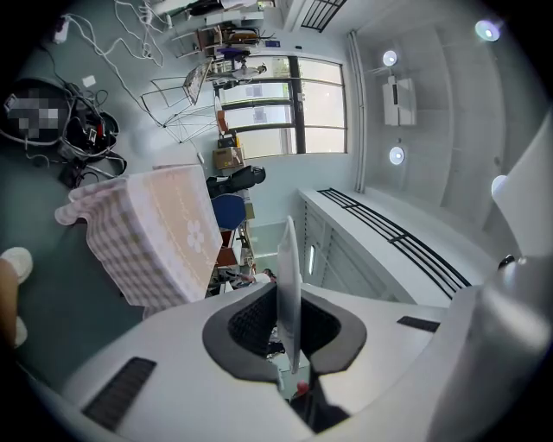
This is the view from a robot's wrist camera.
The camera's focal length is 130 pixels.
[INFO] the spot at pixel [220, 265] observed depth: 1.99 meters.
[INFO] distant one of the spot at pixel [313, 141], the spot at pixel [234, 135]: The spot at pixel [313, 141].
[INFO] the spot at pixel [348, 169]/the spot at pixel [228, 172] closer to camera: The spot at pixel [228, 172].
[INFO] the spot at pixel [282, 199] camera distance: 4.26 meters.
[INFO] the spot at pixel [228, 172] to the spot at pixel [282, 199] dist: 1.87 meters.
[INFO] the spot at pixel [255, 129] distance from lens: 3.38 meters.
